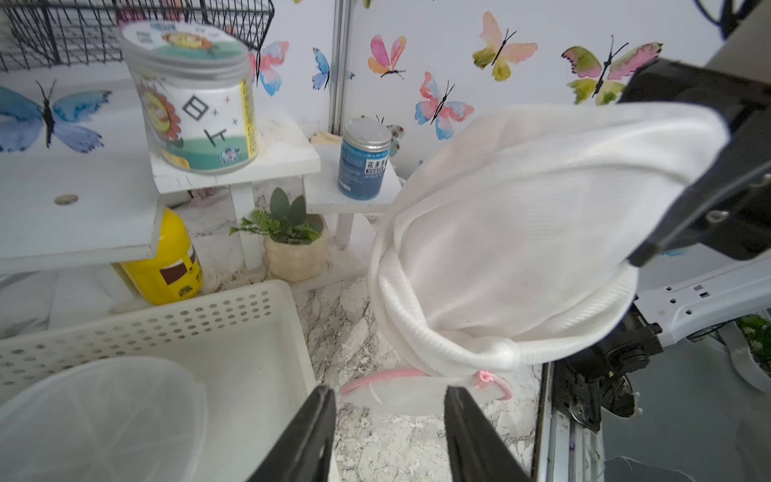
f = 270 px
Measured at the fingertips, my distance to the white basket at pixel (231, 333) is thirteen inches.
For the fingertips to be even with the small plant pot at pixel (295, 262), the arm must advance eleven inches.
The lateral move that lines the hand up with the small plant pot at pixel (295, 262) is five inches to the left.
